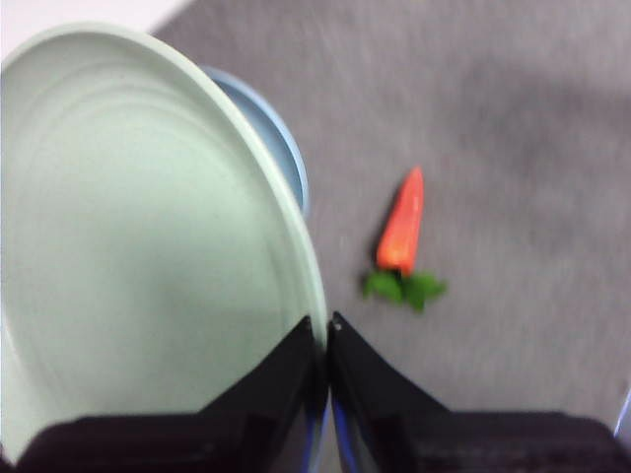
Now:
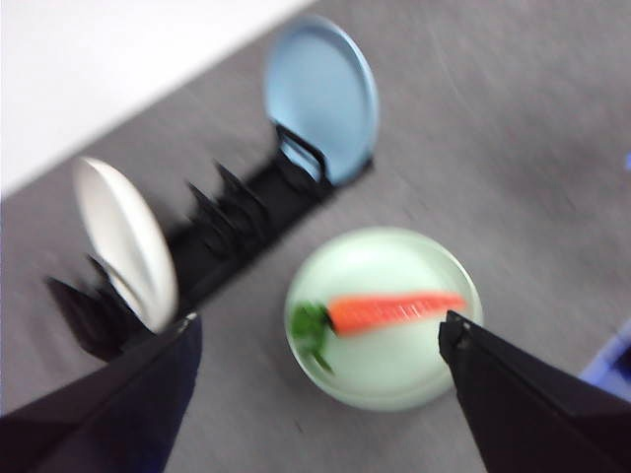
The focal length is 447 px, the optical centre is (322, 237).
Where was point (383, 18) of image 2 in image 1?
[275, 41]
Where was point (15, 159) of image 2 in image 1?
out of view
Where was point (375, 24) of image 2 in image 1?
[268, 49]
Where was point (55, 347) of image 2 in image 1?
out of view
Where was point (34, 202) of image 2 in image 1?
out of view
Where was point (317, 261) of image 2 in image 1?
hidden
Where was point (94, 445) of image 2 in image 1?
on the gripper
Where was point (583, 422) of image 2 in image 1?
on the gripper
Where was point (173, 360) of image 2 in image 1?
on the gripper
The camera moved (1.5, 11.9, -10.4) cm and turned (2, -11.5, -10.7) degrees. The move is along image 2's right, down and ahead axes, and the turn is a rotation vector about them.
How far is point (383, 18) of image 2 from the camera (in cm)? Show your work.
Same point in image 1: (275, 41)
Lens distortion: small
Without the rotation = (275, 41) rotated by (-2, 11.5, 10.7) degrees = (400, 61)
Disparity in y = 61 - 18 = 43 px
Pixels from centre = 61 - 237 = -176 px
Depth = (focal length * move down - pixels from centre * move ahead) / disparity = (447 * 11.9 - (-176) * (-10.4)) / 43 = (5319.3 - 1830.4) / 43 = 3488.9 / 43 = 81.1 cm
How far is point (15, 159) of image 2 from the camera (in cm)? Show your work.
Same point in image 1: out of view, so can't triangulate
Depth by eye ≈ 72.8 cm
